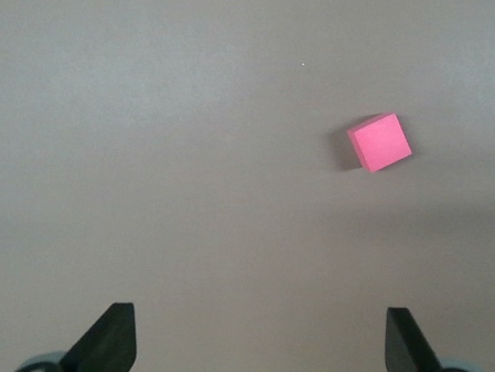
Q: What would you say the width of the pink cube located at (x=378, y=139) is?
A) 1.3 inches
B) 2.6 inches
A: B)
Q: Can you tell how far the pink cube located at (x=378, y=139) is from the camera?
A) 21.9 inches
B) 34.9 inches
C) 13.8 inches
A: A)
